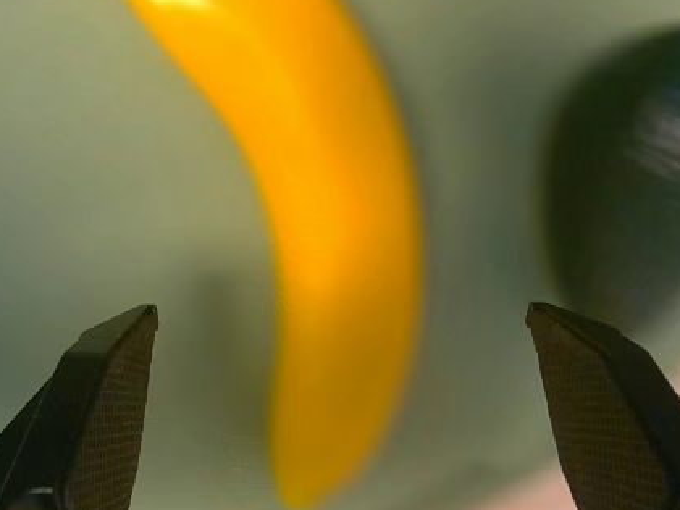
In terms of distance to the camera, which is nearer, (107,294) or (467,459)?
(107,294)

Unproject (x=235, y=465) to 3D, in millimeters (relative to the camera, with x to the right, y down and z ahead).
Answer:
(-32, 64, 188)

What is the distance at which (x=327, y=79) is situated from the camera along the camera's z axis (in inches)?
6.12

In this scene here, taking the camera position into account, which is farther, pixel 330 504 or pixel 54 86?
pixel 330 504

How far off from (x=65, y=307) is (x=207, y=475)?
6.7 cm

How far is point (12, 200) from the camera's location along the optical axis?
0.481 feet

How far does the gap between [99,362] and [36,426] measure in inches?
0.61

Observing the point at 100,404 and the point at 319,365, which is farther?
the point at 319,365

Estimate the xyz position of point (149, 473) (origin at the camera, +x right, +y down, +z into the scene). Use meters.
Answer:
(-0.055, 0.063, 0.177)

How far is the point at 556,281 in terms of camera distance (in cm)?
21.6

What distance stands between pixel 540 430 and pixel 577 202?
0.308 feet

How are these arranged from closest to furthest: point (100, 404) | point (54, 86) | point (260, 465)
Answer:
point (100, 404) < point (54, 86) < point (260, 465)

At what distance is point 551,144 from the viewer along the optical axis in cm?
20.4

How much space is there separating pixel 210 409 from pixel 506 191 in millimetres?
113

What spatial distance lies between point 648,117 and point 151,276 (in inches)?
5.31

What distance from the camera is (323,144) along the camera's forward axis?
159mm

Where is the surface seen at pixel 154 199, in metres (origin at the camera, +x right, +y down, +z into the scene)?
(-0.047, -0.014, 0.160)

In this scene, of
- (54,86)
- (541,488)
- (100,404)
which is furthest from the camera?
(541,488)

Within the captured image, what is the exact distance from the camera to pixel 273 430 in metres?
0.19

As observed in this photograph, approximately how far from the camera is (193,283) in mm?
170

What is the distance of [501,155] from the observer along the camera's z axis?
201mm

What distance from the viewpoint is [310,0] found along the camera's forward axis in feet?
0.50
